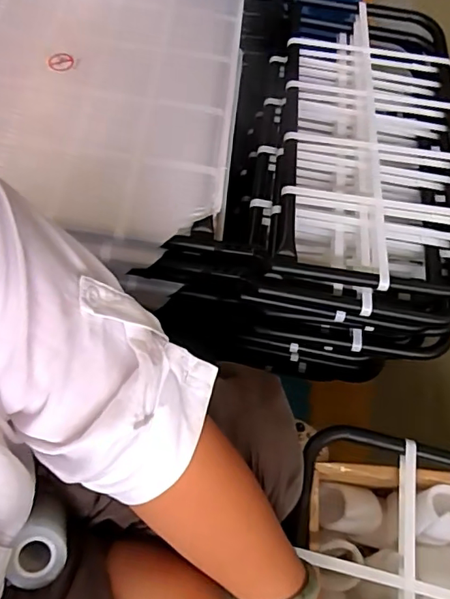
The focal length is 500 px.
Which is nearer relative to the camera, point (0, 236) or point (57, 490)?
point (0, 236)

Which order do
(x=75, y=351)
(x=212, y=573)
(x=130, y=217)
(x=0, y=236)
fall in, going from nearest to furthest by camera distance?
(x=0, y=236)
(x=75, y=351)
(x=212, y=573)
(x=130, y=217)

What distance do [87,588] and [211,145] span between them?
19.31 inches

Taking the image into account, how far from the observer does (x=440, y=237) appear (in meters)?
0.707

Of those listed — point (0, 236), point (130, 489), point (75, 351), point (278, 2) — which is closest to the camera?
point (0, 236)

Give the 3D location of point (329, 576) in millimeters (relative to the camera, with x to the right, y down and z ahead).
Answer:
(127, 340, 666)

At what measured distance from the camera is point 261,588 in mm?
417

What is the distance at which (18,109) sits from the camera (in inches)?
24.86

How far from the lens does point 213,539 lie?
1.301ft

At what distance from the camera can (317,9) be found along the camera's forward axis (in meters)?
0.843

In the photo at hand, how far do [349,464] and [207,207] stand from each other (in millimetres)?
356

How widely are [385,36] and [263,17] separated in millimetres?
213

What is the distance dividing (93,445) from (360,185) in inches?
22.52

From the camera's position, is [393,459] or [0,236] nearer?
[0,236]

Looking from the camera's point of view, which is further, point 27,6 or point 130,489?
point 27,6

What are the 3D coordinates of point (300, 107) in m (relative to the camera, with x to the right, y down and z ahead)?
(0.118, -0.301, 0.772)

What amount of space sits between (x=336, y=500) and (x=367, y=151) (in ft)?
1.562

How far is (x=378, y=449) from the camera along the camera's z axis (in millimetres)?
639

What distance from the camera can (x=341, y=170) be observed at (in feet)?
2.423

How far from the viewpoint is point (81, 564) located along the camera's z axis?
0.422 m

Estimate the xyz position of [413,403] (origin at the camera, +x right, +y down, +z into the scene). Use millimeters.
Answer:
(401, 219, 1134)

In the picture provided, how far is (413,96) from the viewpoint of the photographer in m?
0.804

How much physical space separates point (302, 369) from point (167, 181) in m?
0.402
